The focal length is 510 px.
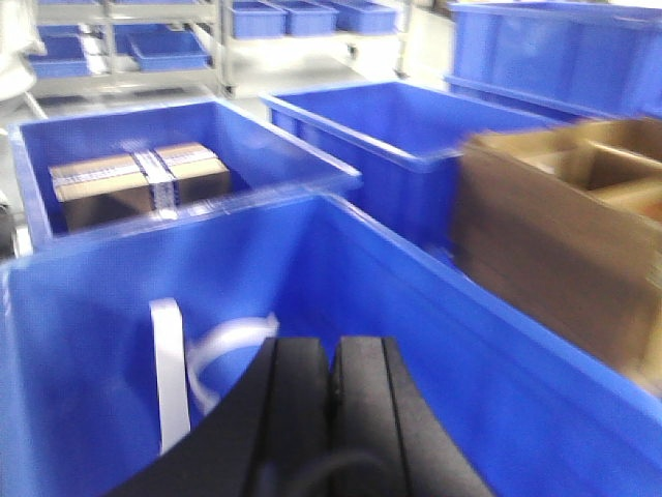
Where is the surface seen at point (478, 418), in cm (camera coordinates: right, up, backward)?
(12.8, -15.6, -41.2)

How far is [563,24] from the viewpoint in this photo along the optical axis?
37.77 inches

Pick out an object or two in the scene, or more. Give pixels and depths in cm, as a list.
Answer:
- taped cardboard box (139, 181): 76.8 cm
- straight white PVC pipe (168, 368): 43.3 cm
- brown divided carton (564, 239): 55.0 cm
- blue bin (446, 342): 42.5 cm

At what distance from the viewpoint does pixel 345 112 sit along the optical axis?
109.2 cm

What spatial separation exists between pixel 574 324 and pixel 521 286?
0.264 feet

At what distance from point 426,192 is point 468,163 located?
66 millimetres

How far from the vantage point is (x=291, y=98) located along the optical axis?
3.337ft

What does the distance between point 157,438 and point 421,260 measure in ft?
0.934

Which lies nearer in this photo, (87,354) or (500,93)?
(87,354)

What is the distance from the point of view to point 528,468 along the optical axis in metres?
0.378

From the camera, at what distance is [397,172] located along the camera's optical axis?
0.718 m

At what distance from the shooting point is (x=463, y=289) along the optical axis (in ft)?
1.322

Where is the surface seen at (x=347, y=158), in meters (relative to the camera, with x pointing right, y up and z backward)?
(0.045, 0.104, -0.812)

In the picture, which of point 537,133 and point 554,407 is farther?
point 537,133

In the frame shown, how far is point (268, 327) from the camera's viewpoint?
589mm

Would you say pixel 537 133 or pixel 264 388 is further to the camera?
pixel 537 133

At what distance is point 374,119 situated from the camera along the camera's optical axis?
44.91 inches

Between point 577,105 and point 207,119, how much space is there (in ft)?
2.241
